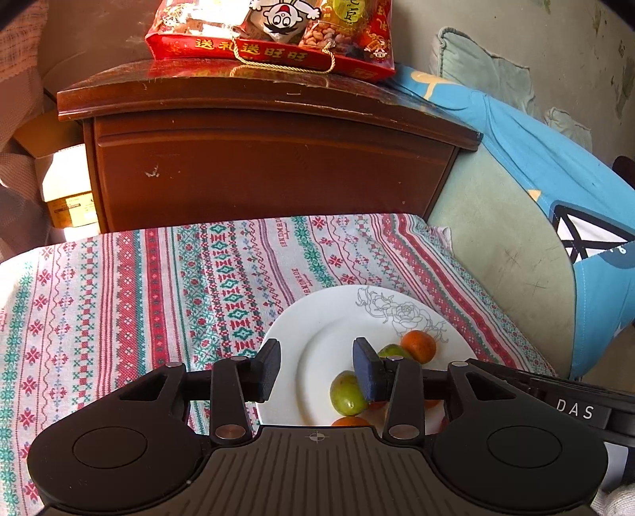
- how far away is point (295,270) from the camera in this shot
A) 300.4 cm B) 139.2 cm C) 29.9 cm D) 64.5 cm
- C) 29.9 cm
- Checking: how far is point (134,216) from my camera right now?
A) 45.6 cm B) 27.1 cm
- B) 27.1 cm
- Depth reading at point (89,124)?
A) 36.2 cm B) 19.0 cm
- B) 19.0 cm
- How much distance separates the camera from point (96,155)?
A) 42.7 cm B) 21.4 cm C) 170.2 cm D) 85.3 cm
- B) 21.4 cm
- depth of point (435,123)
A) 141.9 cm B) 65.2 cm C) 308.9 cm D) 30.0 cm
- D) 30.0 cm
